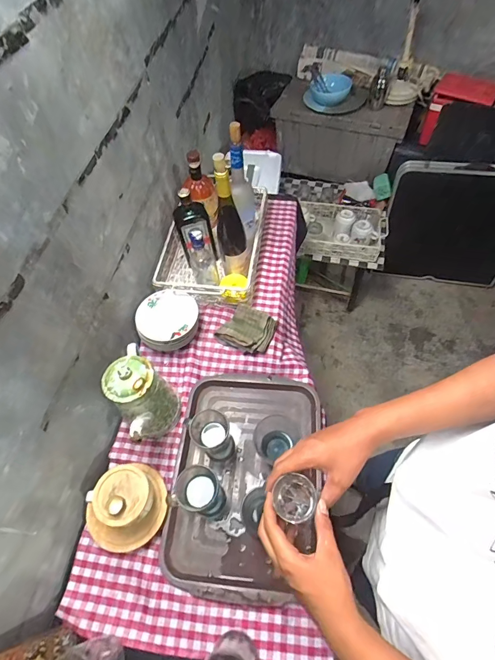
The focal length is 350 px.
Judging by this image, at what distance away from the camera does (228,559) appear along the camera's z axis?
2.179 ft

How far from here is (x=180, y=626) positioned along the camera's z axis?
62.0 cm

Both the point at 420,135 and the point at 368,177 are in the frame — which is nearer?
the point at 420,135

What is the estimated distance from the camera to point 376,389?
1632mm

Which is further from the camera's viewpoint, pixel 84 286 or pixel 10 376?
pixel 84 286

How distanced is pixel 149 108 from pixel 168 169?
17.7cm

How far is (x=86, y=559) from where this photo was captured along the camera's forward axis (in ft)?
2.237

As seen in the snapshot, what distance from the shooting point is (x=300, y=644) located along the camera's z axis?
0.597m

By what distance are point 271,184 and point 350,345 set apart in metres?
0.868

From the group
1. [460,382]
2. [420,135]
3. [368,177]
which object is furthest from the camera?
[368,177]

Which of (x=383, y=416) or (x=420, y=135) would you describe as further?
(x=420, y=135)

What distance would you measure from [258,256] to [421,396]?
2.270 ft

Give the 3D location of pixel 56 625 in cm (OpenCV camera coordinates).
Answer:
(-32.5, 50.5, 60.0)

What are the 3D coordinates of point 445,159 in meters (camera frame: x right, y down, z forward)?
(0.856, -0.740, 1.526)

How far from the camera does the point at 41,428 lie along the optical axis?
590 millimetres

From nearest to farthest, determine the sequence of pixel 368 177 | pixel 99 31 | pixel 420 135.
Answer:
pixel 99 31 < pixel 420 135 < pixel 368 177

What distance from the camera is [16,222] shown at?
492mm

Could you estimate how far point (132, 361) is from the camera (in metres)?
0.679

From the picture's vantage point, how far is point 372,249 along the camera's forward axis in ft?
4.866

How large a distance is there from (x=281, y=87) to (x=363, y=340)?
134.6cm

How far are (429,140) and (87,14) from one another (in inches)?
58.65

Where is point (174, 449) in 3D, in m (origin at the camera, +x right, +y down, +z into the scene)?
(-0.164, 0.268, 0.792)

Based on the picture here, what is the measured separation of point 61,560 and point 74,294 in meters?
0.504
